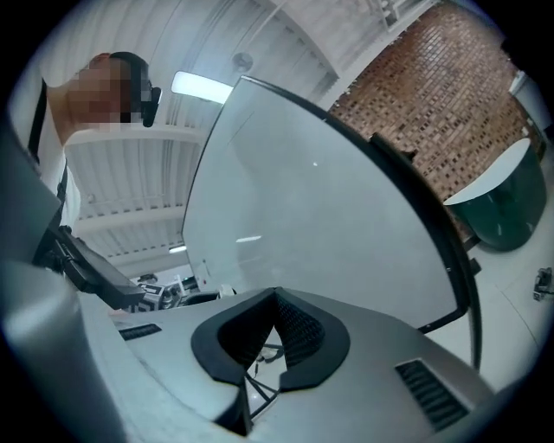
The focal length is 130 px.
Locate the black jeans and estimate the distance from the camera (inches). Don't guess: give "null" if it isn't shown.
null

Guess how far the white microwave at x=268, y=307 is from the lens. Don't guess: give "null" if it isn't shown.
null

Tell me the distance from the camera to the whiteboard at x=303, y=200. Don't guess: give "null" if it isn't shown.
Approximately 10.2 inches

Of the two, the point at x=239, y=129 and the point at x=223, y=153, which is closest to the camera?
The point at x=239, y=129

